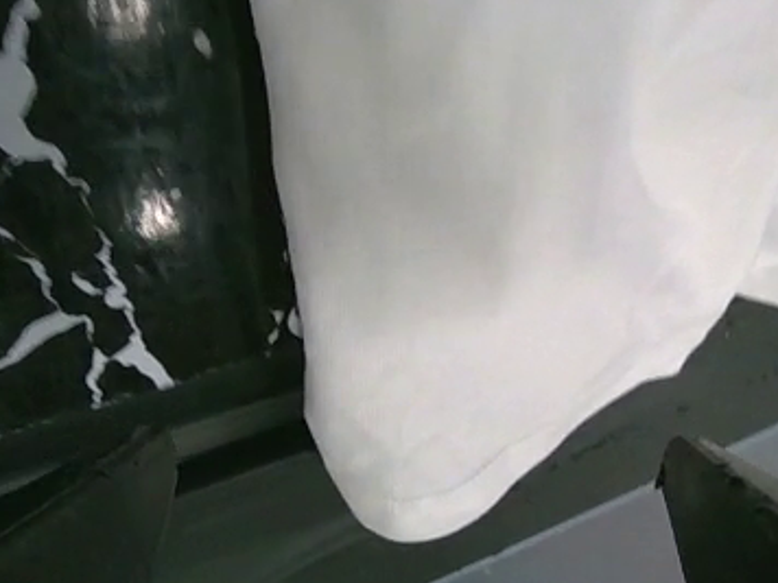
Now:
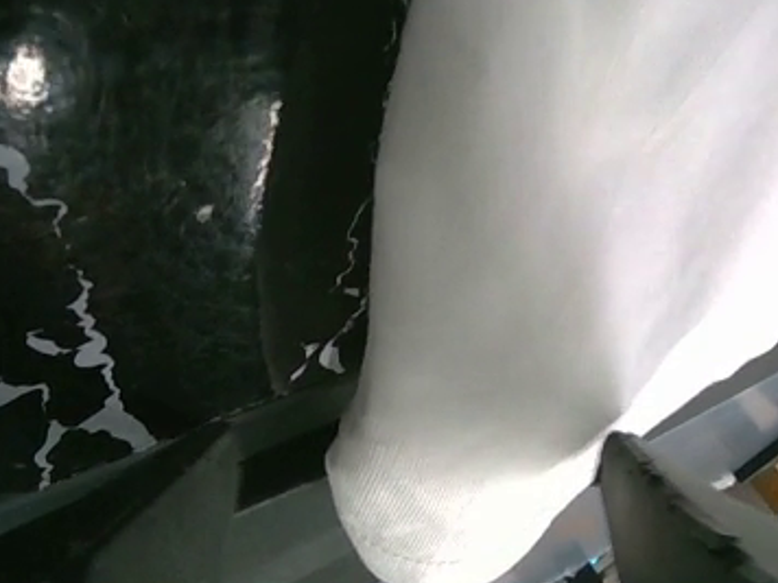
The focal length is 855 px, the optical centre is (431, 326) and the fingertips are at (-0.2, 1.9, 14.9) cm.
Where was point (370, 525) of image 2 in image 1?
[338, 461]
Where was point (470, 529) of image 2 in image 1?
[418, 449]
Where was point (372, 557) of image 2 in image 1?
[354, 502]
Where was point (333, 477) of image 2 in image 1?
[310, 426]
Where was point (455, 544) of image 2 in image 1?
[410, 473]
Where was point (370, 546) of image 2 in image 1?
[347, 488]
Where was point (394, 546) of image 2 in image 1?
[363, 484]
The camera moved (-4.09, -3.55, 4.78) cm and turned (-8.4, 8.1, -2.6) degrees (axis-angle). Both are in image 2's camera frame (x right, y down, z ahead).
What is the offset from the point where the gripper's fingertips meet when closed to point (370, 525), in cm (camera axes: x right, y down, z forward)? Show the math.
Match in image 1: (338, 461)
Lens distortion: small
Without the rotation = (338, 461) rotated by (8.4, -8.1, 2.6) degrees = (211, 329)
Parallax in y = 329 - 525 = -196 px
Pixels from centre = 329 - 326 = 3 px
Depth = (focal length * move down - pixels from centre * move ahead) / parallax = (855 * (-3.55) - 3 * 4.78) / (-196) = (-3035.25 - 14.34) / (-196) = -3049.59 / (-196) = 15.6 cm
Right of the camera = (x - centre x) * depth / focal length = (370 - 431) * 15.6 / 855 = -1.1 cm
Down from the camera = (y - centre y) * depth / focal length = (525 - 326) * 15.6 / 855 = 3.6 cm
Offset = (right, down, depth) - fingertips = (-1.1, 3.6, 15.6) - (-0.2, 1.9, 14.9) = (-0.9, 1.7, 0.7) cm
If I closed now, would that point be between the fingertips? maybe
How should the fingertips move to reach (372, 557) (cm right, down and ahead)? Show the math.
Match in image 1: (354, 502)
Lens distortion: small
Without the rotation = (354, 502) rotated by (8.4, -8.1, 2.6) degrees = (227, 370)
Parallax in y = 370 - 557 = -187 px
Pixels from centre = 370 - 326 = 44 px
Depth = (focal length * move down - pixels from centre * move ahead) / parallax = (855 * (-3.55) - 44 * 4.78) / (-187) = (-3035.25 - 210.32) / (-187) = -3245.57 / (-187) = 17.4 cm
Right of the camera = (x - centre x) * depth / focal length = (372 - 431) * 17.4 / 855 = -1.2 cm
Down from the camera = (y - centre y) * depth / focal length = (557 - 326) * 17.4 / 855 = 4.7 cm
Offset = (right, down, depth) - fingertips = (-1.2, 4.7, 17.4) - (-0.2, 1.9, 14.9) = (-1.0, 2.8, 2.5) cm
If I closed now, would that point be between the fingertips? no
